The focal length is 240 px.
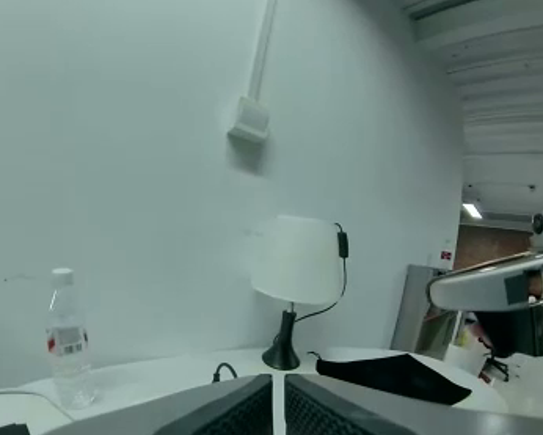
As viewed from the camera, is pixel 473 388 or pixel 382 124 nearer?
pixel 473 388

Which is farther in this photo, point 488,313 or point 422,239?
point 422,239

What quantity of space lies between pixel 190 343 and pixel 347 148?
0.75 metres

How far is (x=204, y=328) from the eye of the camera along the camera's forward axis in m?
0.51

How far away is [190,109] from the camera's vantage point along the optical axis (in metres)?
0.49

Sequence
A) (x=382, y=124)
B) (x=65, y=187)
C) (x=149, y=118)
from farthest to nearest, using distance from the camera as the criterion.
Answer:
(x=382, y=124)
(x=149, y=118)
(x=65, y=187)

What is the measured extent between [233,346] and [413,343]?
964 millimetres

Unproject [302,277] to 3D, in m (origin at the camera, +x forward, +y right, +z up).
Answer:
(0.441, 0.059, -0.114)

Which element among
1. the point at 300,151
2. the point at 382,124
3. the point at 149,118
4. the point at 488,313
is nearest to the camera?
the point at 488,313

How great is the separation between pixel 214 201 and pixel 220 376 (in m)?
0.38

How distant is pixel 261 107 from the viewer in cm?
54.5

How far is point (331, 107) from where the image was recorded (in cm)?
73.9

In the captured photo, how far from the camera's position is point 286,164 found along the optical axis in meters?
0.64

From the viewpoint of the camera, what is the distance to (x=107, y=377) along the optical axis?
336mm

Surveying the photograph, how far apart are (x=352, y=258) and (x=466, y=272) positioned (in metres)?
0.68

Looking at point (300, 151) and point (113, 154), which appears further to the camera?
point (300, 151)

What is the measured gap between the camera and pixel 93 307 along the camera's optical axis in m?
0.38

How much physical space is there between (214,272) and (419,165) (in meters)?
1.17

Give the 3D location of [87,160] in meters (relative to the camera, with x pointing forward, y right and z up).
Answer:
(0.381, -0.338, 0.117)

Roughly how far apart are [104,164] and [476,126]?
3.10 meters

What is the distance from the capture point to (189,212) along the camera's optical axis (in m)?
0.49

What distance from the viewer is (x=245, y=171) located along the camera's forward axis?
0.57m

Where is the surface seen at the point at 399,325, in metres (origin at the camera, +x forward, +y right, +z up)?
(1.046, 0.669, -0.542)
